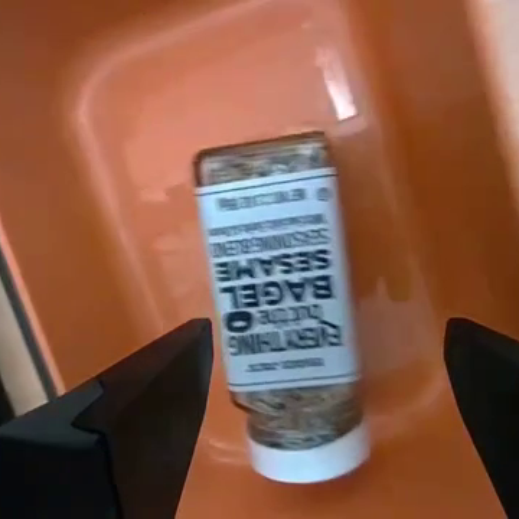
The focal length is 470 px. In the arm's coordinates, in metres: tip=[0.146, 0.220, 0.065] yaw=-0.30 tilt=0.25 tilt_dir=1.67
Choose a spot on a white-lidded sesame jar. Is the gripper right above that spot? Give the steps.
White-lidded sesame jar: at (278, 294)
Where the gripper would land: (326, 318)
Error right in the image ≈ -0.014 m
Error up in the image ≈ 0.007 m
Image right, in the arm's axes = (cos(yaw), sin(yaw)) = (cos(-0.30), sin(-0.30)) = (0.955, -0.296)
Image up, in the arm's axes = (-sin(yaw), cos(yaw)) = (0.296, 0.955)
Move = error right × image right + error up × image up = -0.014 × (0.955, -0.296) + 0.007 × (0.296, 0.955) = (-0.011, 0.011) m
Target = tip + move = (0.146, 0.220) + (-0.011, 0.011) = (0.135, 0.231) m
Distance to move = √((-0.011)² + 0.011²) = 0.016 m
Lined up (within 0.02 m)? 0.016 < 0.02, so yes
